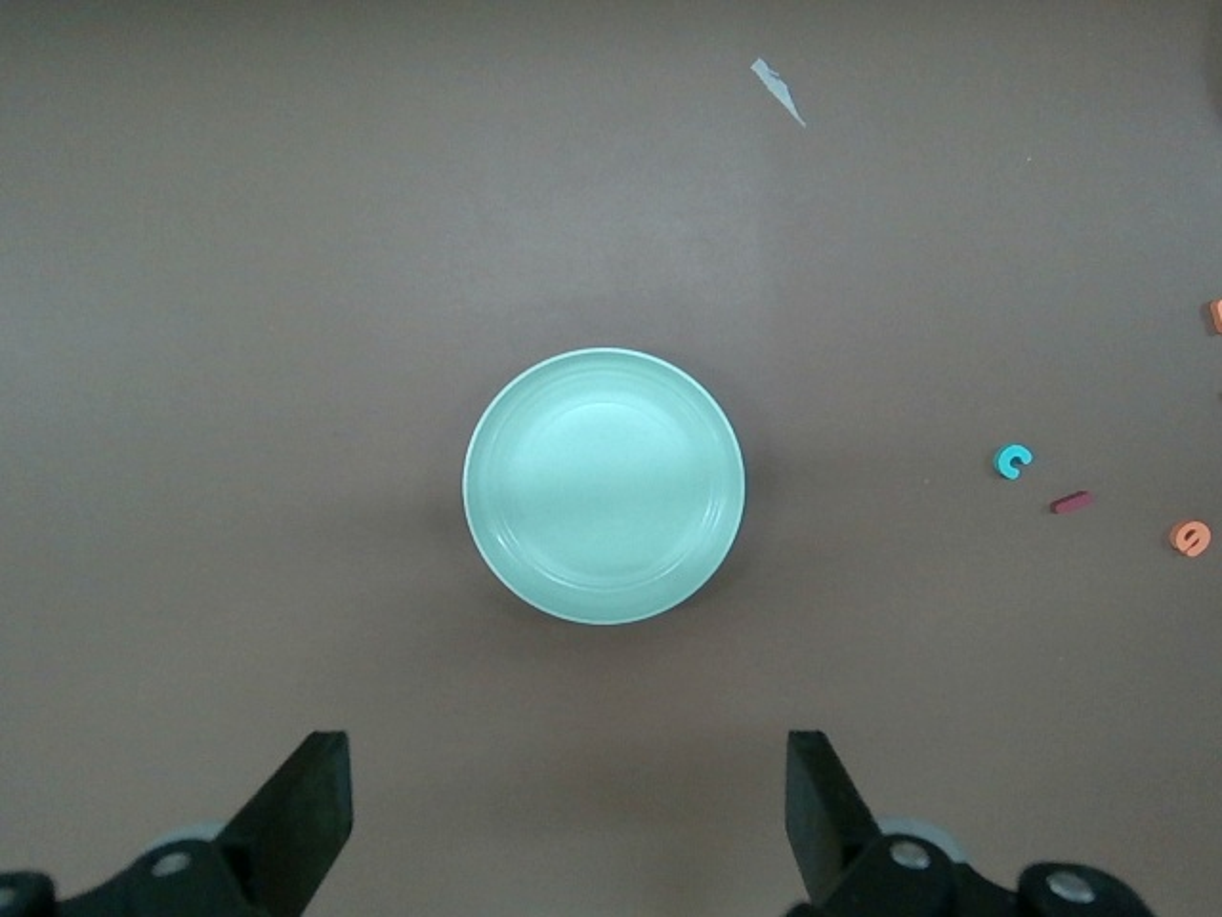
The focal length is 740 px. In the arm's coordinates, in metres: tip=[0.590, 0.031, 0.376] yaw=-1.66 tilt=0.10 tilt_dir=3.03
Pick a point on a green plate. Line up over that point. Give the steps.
Green plate: pixel (604, 482)
Spot straight below the gripper: (603, 455)
Error right in the image ≈ 0.000 m
Error up in the image ≈ -0.020 m
Image right, in the arm's axes = (cos(yaw), sin(yaw)) = (cos(-1.66), sin(-1.66)) = (-0.089, -0.996)
Image up, in the arm's axes = (-sin(yaw), cos(yaw)) = (0.996, -0.089)
Move = error right × image right + error up × image up = 0.000 × (-0.089, -0.996) + (-0.020) × (0.996, -0.089) = (-0.020, 0.002) m
New position = tip + move = (0.590, 0.031) + (-0.020, 0.002) = (0.570, 0.033) m
Distance to move = √((-0.020)² + 0.002²) = 0.02010 m
Lined up to begin with (within 0.02 m)? 0.02010 ≥ 0.02, so no
